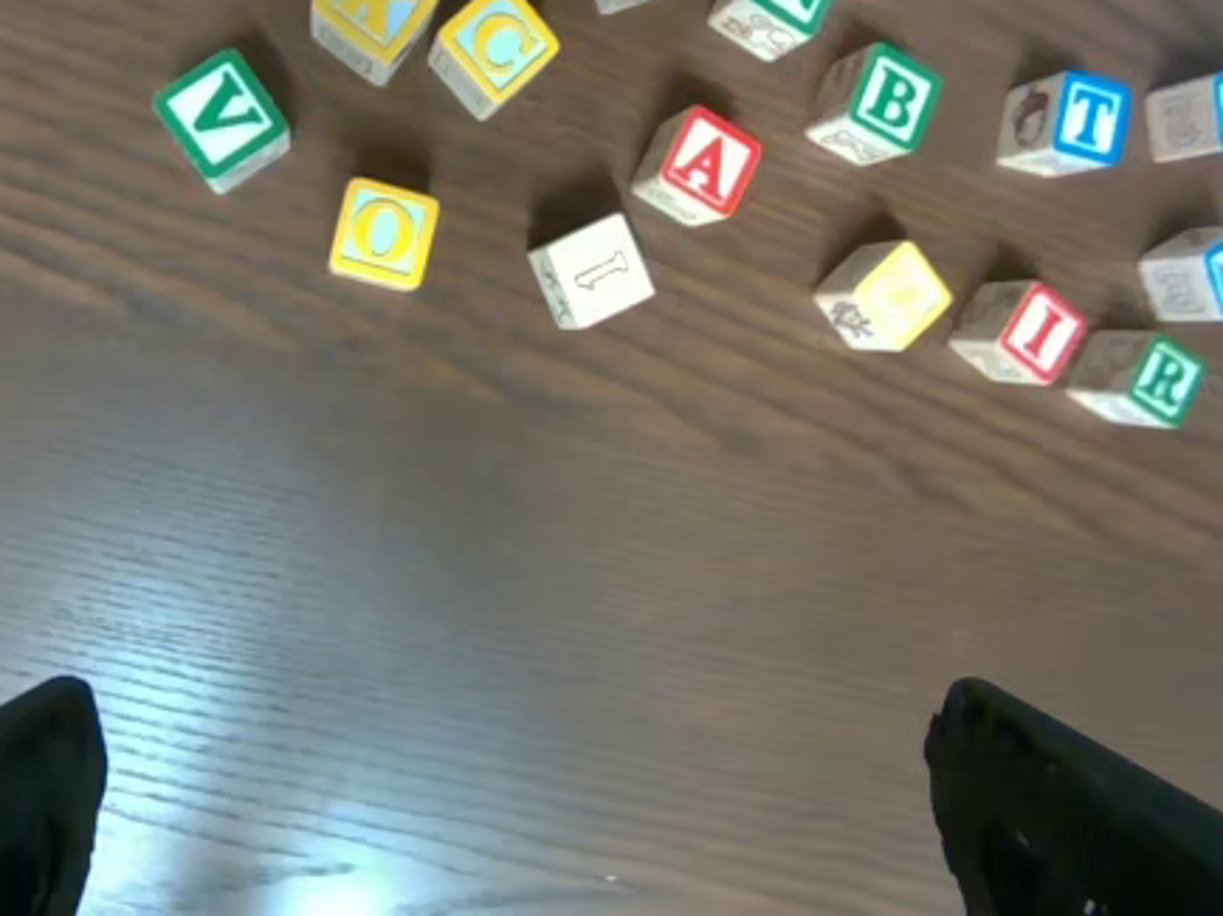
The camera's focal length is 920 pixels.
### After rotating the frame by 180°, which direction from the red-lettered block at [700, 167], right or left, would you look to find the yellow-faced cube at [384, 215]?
right

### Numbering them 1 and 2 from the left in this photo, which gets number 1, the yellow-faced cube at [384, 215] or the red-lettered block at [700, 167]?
the yellow-faced cube

